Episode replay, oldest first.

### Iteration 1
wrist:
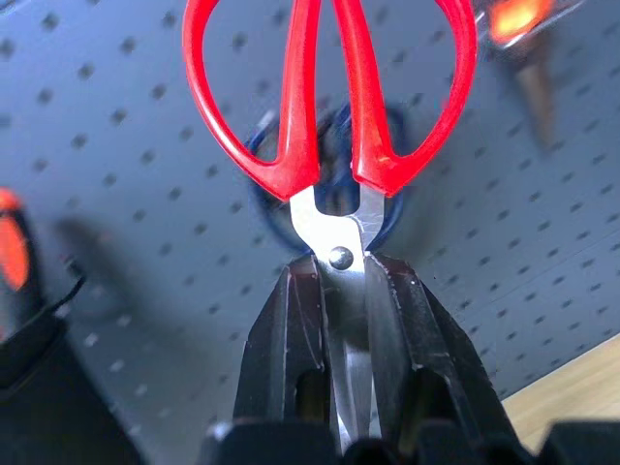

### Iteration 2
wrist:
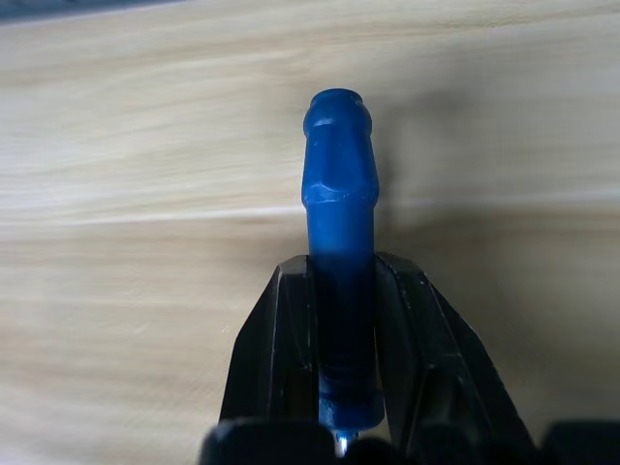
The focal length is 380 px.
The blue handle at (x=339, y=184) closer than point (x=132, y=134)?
yes

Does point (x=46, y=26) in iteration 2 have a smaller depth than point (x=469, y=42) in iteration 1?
no

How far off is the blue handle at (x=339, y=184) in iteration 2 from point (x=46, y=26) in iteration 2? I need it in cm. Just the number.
19

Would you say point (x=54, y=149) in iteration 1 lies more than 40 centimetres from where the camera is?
no

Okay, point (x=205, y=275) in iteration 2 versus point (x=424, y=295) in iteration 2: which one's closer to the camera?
point (x=424, y=295) in iteration 2

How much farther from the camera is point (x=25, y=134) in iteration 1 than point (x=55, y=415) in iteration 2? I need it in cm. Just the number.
7

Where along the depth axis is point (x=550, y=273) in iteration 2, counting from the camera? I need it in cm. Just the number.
10

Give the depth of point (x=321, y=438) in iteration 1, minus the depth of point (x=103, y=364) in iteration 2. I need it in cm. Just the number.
-8

